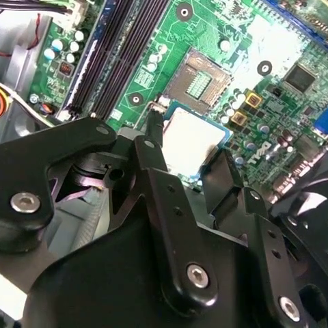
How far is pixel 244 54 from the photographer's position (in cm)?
20.7

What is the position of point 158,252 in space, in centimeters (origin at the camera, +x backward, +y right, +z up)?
(-6.9, -0.1, -2.3)

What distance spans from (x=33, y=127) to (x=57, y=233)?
11.2cm

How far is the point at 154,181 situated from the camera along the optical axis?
8.7cm

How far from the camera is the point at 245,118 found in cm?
22.6

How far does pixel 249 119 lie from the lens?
235 millimetres

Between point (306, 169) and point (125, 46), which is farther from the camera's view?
point (306, 169)

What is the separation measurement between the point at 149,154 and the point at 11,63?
7.19 inches

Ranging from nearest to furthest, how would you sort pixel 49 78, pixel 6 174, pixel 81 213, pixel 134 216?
1. pixel 6 174
2. pixel 134 216
3. pixel 49 78
4. pixel 81 213

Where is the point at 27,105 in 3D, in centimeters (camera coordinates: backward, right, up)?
(-22.1, -11.2, 4.9)

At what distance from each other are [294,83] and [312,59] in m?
0.021

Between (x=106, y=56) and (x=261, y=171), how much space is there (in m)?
0.174

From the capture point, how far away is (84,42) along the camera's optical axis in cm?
19.9

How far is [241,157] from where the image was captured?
0.253 metres

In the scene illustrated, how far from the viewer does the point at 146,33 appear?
7.84 inches

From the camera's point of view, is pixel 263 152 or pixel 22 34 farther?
pixel 263 152

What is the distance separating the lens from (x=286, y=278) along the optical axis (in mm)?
77
